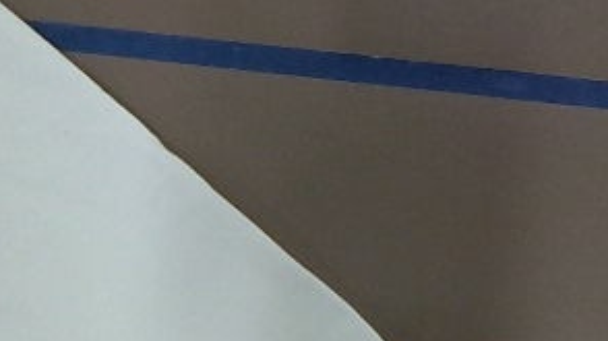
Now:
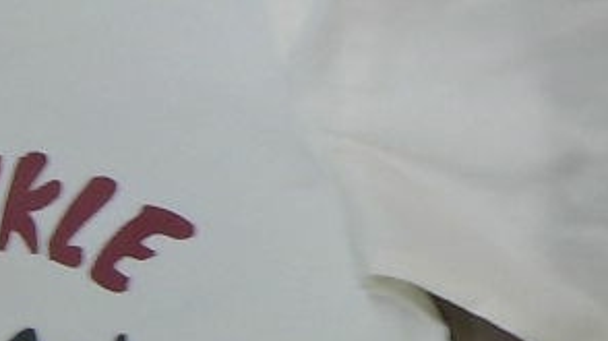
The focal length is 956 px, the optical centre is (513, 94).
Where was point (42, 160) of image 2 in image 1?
out of view
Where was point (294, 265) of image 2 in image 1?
out of view
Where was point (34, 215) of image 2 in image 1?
out of view
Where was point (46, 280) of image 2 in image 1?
out of view
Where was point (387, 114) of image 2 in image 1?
out of view
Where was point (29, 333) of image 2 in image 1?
out of view
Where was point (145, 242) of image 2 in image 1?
out of view
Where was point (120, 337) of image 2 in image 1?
out of view
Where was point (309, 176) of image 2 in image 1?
out of view
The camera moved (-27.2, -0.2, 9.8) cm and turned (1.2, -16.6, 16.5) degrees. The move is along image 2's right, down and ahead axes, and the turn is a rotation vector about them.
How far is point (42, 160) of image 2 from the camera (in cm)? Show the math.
Same point in image 1: out of view, so can't triangulate
Estimated depth ≈ 43.2 cm
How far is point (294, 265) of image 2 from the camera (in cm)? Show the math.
Same point in image 1: out of view, so can't triangulate
Estimated depth ≈ 38.3 cm
